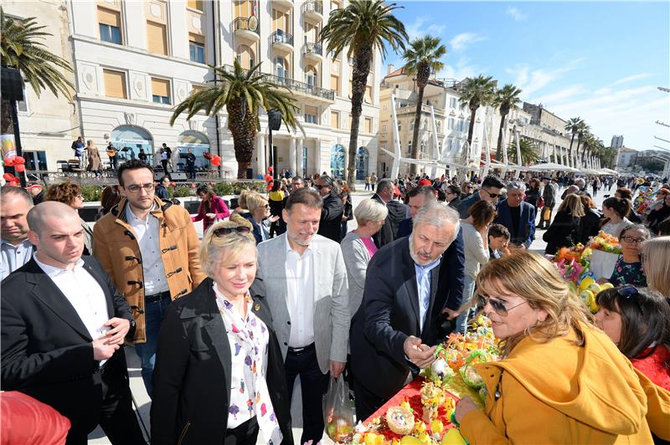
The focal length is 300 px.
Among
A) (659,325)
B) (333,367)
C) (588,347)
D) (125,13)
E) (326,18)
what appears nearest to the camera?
(588,347)

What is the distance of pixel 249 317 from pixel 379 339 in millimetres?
883

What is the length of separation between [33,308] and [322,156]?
3029 centimetres

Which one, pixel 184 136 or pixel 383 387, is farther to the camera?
pixel 184 136

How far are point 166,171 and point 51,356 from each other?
60.2 ft

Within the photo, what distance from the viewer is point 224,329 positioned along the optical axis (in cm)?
181

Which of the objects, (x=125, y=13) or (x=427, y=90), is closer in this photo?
(x=125, y=13)

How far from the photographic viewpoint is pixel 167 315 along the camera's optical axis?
174 cm

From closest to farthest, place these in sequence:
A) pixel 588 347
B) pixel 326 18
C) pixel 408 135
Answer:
pixel 588 347 → pixel 326 18 → pixel 408 135

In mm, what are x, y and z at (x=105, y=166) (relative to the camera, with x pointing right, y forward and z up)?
(-14782, 19484, 3635)

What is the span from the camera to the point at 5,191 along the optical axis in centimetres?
240

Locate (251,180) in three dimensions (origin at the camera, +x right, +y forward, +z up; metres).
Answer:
(-5.16, 18.75, 2.62)

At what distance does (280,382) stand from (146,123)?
24.1m

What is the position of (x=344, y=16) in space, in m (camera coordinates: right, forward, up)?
(0.58, 18.30, 12.47)

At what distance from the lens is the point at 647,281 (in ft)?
8.41

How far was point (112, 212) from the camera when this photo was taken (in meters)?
2.79

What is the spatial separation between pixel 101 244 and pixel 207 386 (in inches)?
72.9

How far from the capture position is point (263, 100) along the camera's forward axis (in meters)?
16.7

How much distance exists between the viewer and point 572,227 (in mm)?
5938

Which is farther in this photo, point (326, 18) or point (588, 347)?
point (326, 18)

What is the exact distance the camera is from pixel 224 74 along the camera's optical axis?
16422 millimetres

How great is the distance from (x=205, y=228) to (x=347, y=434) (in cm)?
628

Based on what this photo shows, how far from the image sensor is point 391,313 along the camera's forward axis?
2.24 m
